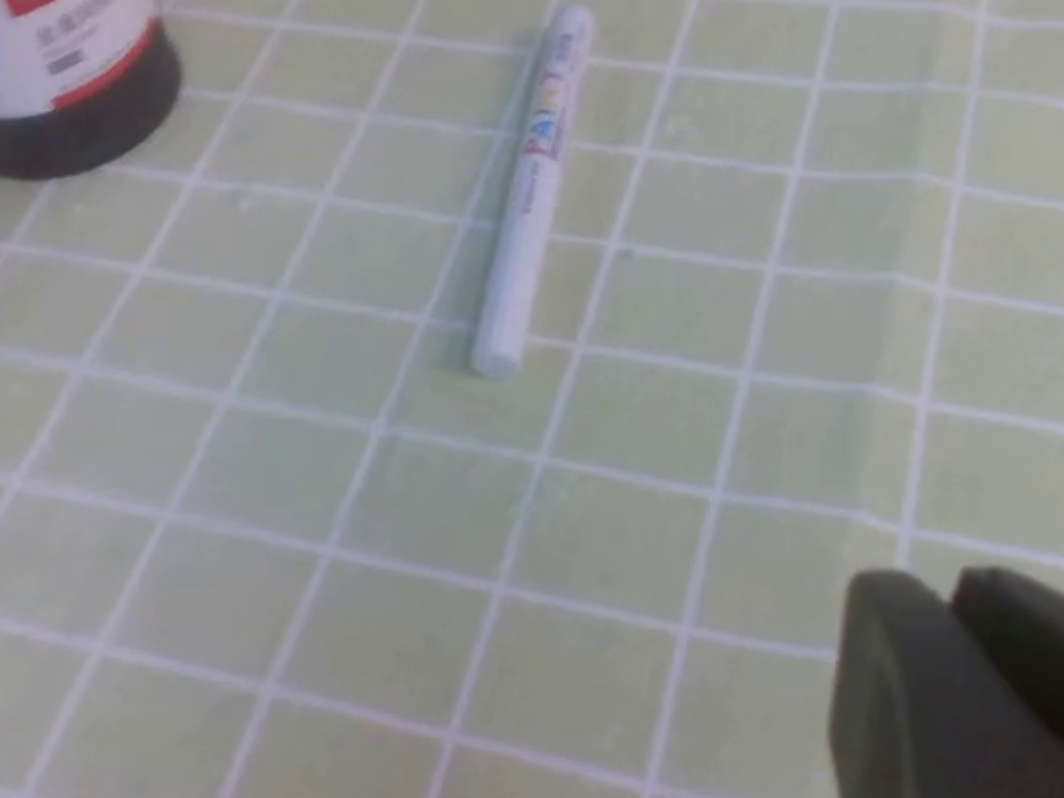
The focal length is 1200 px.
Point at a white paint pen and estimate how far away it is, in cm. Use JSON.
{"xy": [524, 213], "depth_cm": 37.5}
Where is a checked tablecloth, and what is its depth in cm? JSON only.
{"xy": [249, 552], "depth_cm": 32.2}
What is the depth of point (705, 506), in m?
0.314
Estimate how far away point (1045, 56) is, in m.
0.389
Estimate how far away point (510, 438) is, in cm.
33.3
